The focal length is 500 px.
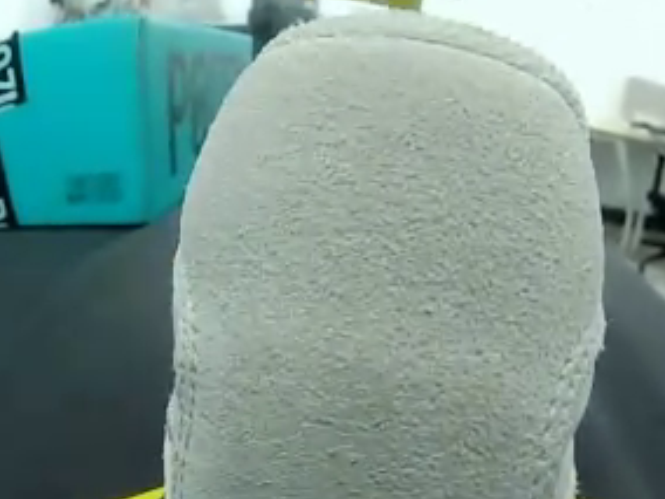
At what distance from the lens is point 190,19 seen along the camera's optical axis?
2.627 metres

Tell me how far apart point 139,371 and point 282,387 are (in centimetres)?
15.3

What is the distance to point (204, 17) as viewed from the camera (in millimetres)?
2627

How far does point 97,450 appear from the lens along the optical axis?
145 mm

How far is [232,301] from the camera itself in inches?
2.43

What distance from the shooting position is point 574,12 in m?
2.754

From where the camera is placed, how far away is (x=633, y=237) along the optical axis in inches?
103.99

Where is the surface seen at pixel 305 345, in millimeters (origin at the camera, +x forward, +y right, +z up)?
(59, -3, -12)

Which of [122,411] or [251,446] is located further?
[122,411]

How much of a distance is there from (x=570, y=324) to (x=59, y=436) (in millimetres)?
167

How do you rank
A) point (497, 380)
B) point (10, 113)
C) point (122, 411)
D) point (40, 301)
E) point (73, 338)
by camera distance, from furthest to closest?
point (10, 113), point (40, 301), point (73, 338), point (122, 411), point (497, 380)

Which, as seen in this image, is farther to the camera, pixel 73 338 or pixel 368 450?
pixel 73 338

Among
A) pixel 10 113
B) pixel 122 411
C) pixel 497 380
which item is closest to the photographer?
pixel 497 380

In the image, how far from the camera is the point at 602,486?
0.453 feet

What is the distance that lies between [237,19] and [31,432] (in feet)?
9.746

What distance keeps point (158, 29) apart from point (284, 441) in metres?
0.350

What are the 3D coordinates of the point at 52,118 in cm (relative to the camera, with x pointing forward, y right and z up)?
(31.8, -20.7, 10.3)

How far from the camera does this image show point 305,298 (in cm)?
6.0

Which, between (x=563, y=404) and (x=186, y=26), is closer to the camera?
(x=563, y=404)

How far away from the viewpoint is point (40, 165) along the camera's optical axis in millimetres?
332

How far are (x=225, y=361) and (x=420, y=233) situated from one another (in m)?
0.029

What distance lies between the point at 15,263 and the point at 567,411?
33.6cm

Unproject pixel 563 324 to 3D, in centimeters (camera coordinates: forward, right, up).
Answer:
(5.9, 3.0, -0.9)
